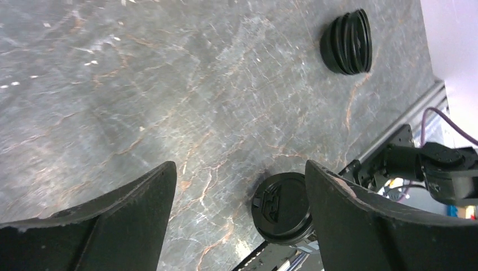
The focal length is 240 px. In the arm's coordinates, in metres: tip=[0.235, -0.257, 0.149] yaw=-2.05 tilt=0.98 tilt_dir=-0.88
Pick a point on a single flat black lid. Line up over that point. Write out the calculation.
Single flat black lid: at (282, 208)
Where the gripper would land: (177, 152)
Gap right in the picture ≈ 0.108 m
Gap up in the picture ≈ -0.067 m
Picture right, in the arm's axes = (cos(yaw), sin(yaw)) = (cos(-2.05), sin(-2.05)) = (-0.461, -0.887)
Picture up, in the arm's axes = (-sin(yaw), cos(yaw)) = (0.887, -0.461)
Move = gap right × picture right + gap up × picture up = 0.108 × (-0.461, -0.887) + (-0.067) × (0.887, -0.461) = (-0.109, -0.065) m
New position = tip + move = (0.235, -0.257) + (-0.109, -0.065) = (0.126, -0.322) m
Distance to move = √((-0.109)² + (-0.065)²) = 0.127 m
Lined up already (within 0.02 m)? 0.127 ≥ 0.02, so no
